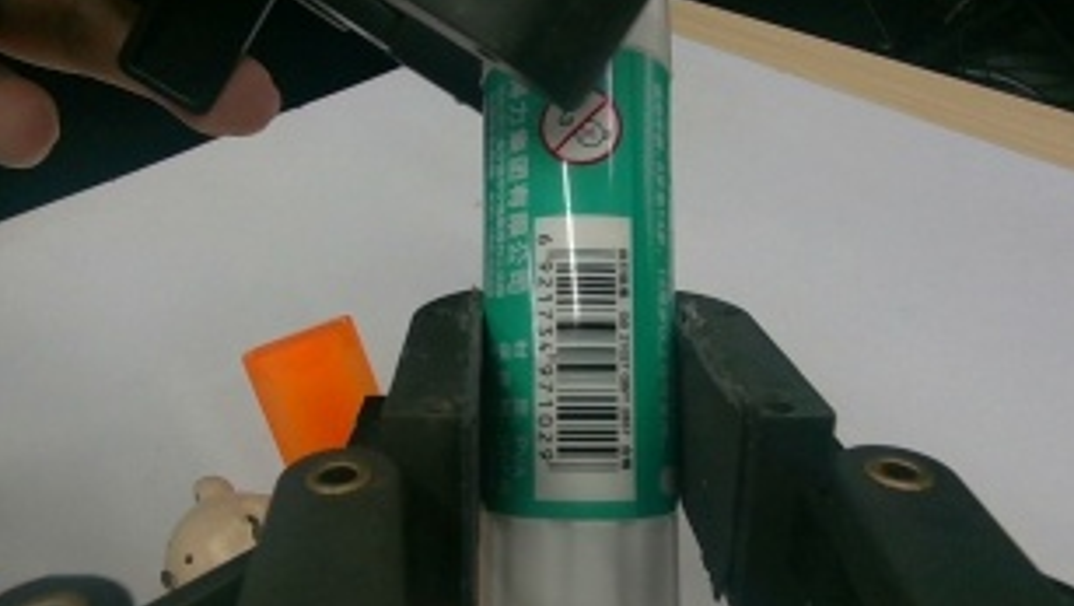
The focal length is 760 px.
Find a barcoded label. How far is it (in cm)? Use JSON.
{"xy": [585, 292], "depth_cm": 8.7}
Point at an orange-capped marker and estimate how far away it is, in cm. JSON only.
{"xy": [306, 369], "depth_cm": 14.7}
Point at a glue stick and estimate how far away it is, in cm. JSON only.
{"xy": [578, 593], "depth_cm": 8.5}
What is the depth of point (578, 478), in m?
0.086
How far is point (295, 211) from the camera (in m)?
0.412
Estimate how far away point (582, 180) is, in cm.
8.7
